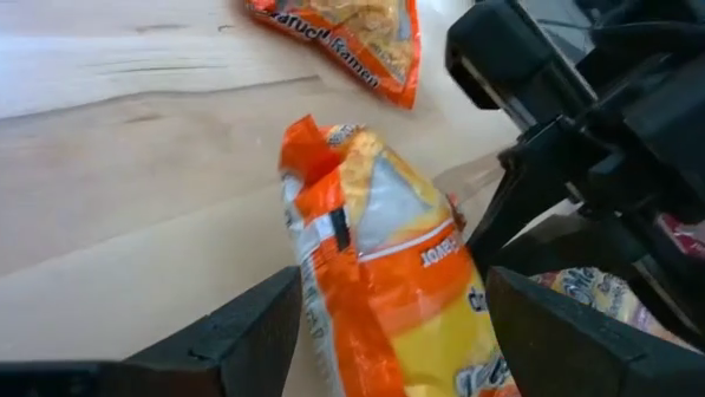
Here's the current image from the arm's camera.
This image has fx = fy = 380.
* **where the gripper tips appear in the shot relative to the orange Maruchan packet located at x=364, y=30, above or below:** below
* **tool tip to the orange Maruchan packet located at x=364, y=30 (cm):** 18
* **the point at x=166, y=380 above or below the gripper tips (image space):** below
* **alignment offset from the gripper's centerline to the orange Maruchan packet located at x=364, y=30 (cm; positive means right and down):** -1, -8
